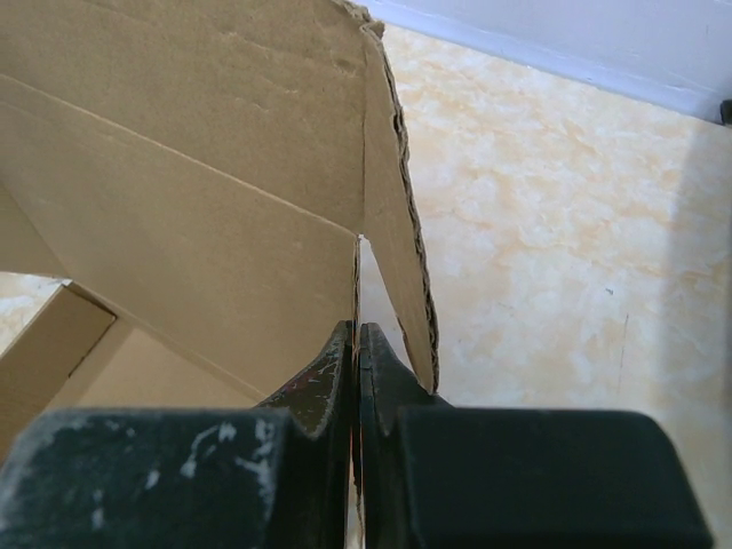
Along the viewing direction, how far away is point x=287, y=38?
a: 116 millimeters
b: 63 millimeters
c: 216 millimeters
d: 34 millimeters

a

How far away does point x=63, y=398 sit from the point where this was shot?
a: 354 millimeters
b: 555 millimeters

a

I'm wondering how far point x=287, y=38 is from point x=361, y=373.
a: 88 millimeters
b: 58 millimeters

a

